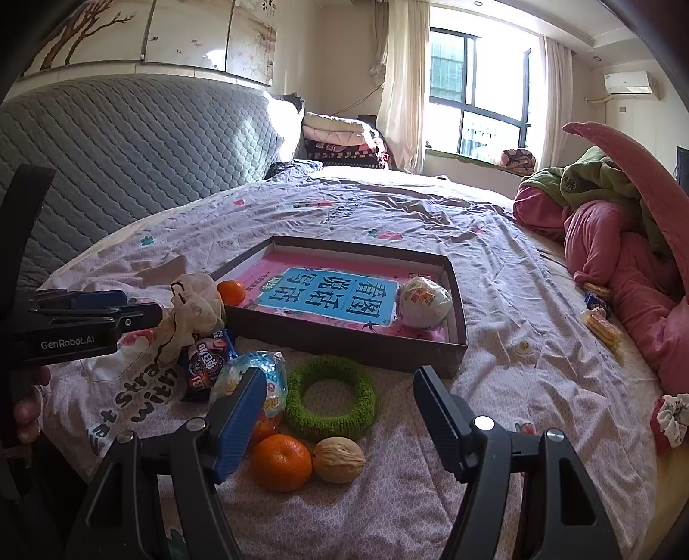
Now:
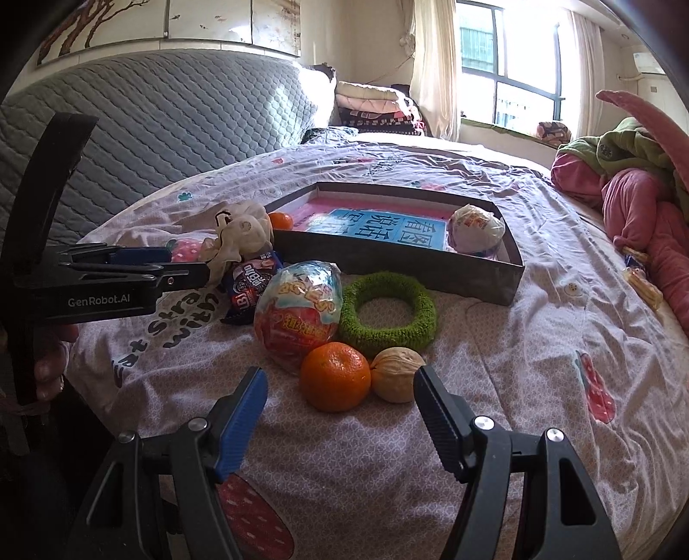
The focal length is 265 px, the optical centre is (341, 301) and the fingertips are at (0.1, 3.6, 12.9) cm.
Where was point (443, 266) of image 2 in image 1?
[387, 346]
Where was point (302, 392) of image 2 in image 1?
[254, 476]
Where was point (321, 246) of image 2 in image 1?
[269, 324]
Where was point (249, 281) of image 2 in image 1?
[203, 362]
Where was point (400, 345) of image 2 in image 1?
[338, 435]
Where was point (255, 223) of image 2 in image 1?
[206, 306]
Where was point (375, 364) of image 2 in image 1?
[315, 453]
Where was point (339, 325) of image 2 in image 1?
[284, 411]
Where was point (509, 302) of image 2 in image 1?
[452, 375]
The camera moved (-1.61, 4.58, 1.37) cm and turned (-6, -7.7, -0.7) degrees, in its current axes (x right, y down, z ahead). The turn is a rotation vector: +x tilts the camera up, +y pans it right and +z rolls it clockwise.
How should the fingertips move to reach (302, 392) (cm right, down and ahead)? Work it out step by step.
In image 1: (254, 476)
Lens distortion: too large to triangulate
Depth ≈ 14.4 cm
Right of the camera ≈ -2.3 cm
Down from the camera ≈ 5.2 cm
From the fingertips = (right, down, depth) - fingertips = (-2.3, 5.2, 14.4) - (0.1, 3.6, 12.9) = (-2.4, 1.6, 1.5) cm
Between the fingers? no
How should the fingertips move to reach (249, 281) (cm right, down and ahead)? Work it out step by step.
In image 1: (203, 362)
Lens distortion: too large to triangulate
Depth ≈ 20.9 cm
Right of the camera ≈ -7.6 cm
Down from the camera ≈ -1.7 cm
From the fingertips = (right, down, depth) - fingertips = (-7.6, -1.7, 20.9) - (0.1, 3.6, 12.9) = (-7.7, -5.3, 8.0) cm
Between the fingers? no
